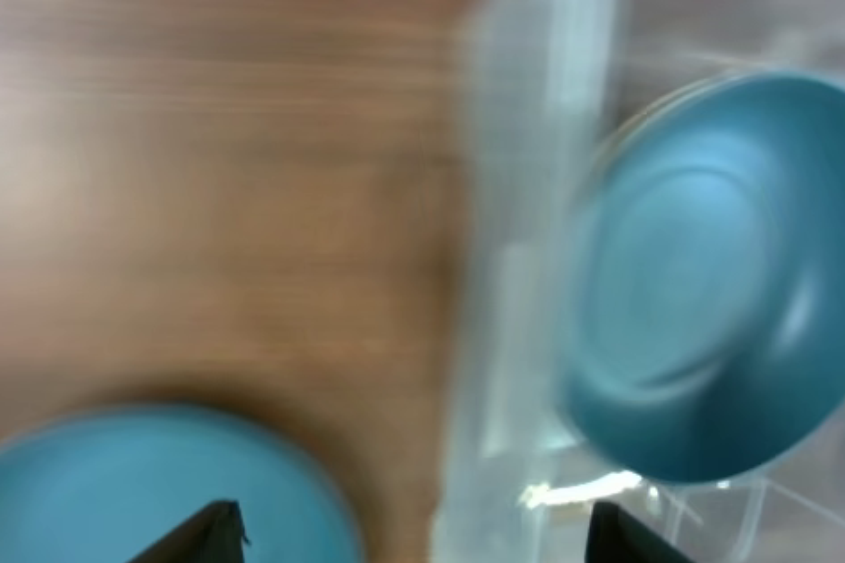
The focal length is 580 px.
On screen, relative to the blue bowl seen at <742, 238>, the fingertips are lower.
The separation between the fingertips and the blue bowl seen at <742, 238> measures 293 millimetres.
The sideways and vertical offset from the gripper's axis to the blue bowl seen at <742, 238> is 176 millimetres right and 25 millimetres down.
